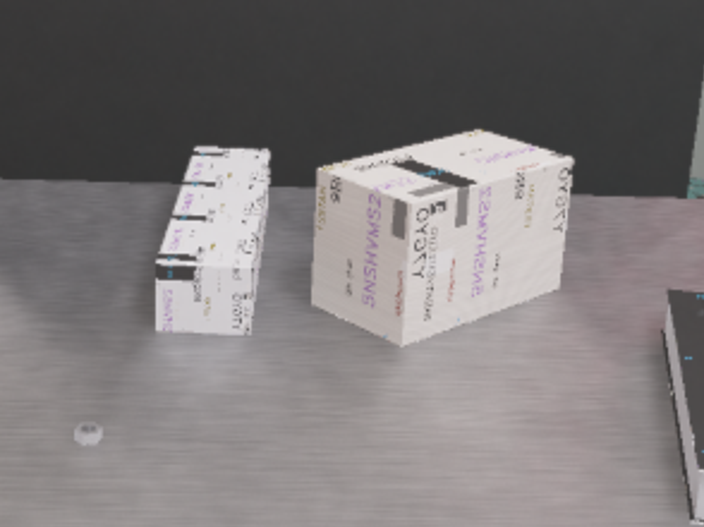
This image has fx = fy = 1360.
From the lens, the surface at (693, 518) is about 527 mm away.
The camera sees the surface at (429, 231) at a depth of 644 mm.
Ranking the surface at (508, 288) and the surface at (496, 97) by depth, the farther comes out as the surface at (496, 97).
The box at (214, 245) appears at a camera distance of 668 mm.
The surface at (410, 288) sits 647 mm from the camera.
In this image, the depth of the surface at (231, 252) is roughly 660 mm.
